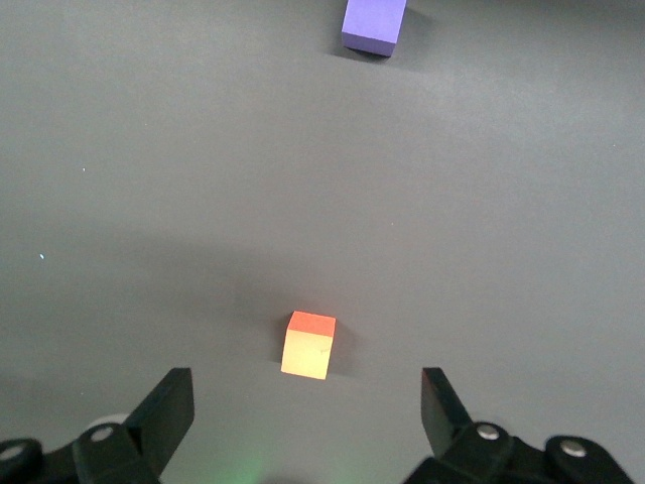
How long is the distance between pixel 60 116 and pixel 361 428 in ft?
2.002

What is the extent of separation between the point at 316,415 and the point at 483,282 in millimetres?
312

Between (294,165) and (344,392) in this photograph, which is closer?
(294,165)

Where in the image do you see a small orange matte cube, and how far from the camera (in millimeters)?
[308, 345], 496 millimeters

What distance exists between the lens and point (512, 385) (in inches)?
21.74

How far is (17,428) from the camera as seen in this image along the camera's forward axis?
0.629 meters

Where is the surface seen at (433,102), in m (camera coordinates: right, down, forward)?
(0.134, -0.175, 0.480)

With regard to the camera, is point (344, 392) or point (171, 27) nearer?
point (171, 27)

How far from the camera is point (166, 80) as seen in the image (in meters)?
0.498

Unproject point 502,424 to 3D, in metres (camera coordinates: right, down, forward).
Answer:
(0.259, 0.264, 0.566)

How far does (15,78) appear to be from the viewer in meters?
0.512

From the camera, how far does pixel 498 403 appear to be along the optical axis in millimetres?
559

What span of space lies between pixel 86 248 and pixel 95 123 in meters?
0.176

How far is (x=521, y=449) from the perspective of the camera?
105 mm

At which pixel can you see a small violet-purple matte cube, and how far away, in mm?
(374, 24), 414 mm

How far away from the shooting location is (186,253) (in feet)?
1.791

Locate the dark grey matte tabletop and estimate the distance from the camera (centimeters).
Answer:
[524, 222], 50.3 centimeters

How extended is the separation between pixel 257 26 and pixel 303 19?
2.28 inches

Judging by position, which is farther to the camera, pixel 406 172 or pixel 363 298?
pixel 363 298

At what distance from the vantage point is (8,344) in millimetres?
598
